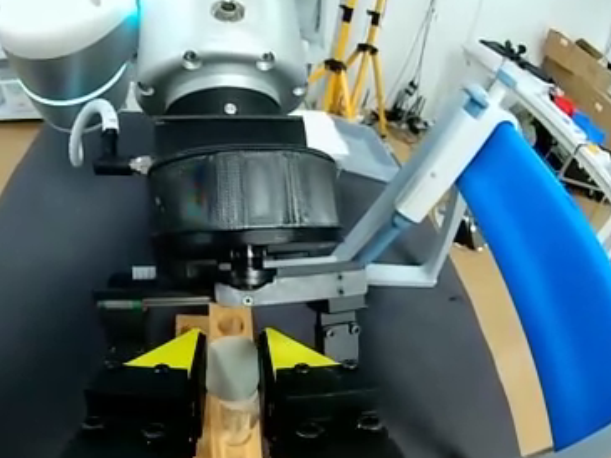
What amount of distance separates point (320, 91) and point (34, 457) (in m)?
2.083

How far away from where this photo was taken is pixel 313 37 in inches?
75.28

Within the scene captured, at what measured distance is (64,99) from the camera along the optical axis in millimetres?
204

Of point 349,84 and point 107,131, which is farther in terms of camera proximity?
point 349,84

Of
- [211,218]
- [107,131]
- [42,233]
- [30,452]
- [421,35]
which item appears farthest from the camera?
[421,35]

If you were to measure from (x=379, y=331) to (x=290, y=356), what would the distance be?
32.8 centimetres

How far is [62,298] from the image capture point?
325 mm

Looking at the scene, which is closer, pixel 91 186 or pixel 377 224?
pixel 377 224

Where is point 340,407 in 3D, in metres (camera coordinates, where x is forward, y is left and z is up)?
(0.080, -0.010, -0.044)

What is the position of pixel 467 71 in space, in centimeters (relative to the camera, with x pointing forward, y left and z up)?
(244.0, -137.1, 121.4)

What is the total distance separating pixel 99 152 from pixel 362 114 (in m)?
2.152

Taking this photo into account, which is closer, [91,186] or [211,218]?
[211,218]

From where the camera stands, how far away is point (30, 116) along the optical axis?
1.545 metres

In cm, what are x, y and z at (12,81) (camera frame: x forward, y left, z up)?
(133.4, 159.9, 82.6)

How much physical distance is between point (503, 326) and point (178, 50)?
5.751 feet

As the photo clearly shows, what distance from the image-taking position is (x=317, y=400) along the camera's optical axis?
0.080 m

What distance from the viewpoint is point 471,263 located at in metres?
1.699

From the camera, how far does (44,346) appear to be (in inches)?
11.05

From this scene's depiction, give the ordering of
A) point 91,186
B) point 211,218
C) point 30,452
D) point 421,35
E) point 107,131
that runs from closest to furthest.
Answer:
point 211,218 → point 107,131 → point 30,452 → point 91,186 → point 421,35

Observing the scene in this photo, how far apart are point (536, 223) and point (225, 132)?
0.668 feet

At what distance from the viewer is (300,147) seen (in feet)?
0.335

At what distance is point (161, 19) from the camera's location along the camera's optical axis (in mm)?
142

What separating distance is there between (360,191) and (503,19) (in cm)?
268.1
